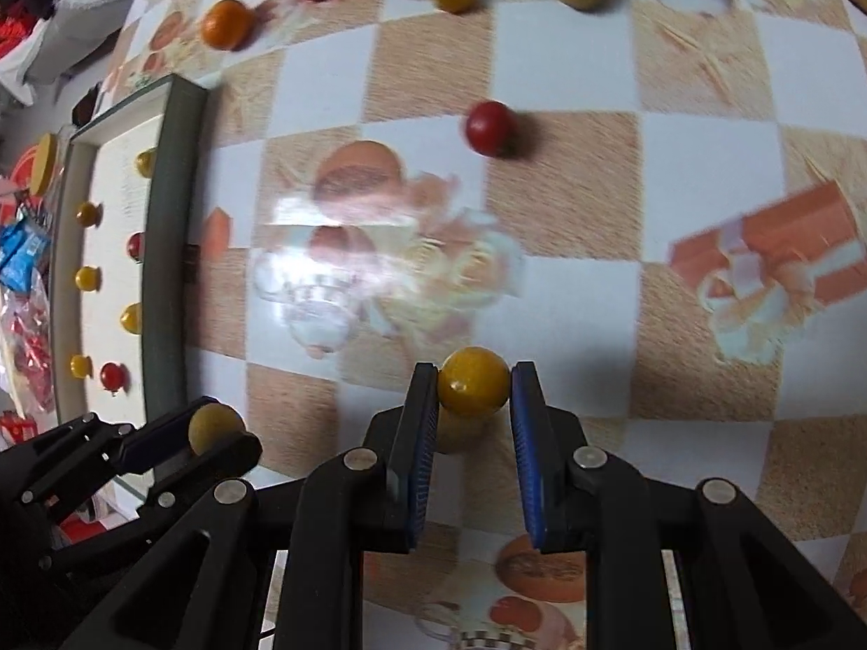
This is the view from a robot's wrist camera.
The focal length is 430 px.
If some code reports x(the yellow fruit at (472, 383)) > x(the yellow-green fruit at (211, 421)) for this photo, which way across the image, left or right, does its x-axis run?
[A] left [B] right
[B] right

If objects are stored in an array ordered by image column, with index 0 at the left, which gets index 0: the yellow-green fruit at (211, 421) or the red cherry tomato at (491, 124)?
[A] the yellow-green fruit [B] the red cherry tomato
[A] the yellow-green fruit

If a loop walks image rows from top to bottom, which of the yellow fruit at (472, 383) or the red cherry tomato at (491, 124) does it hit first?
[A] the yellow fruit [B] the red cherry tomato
[B] the red cherry tomato

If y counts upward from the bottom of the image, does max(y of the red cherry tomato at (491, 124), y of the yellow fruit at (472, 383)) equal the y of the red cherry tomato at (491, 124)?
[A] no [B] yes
[B] yes

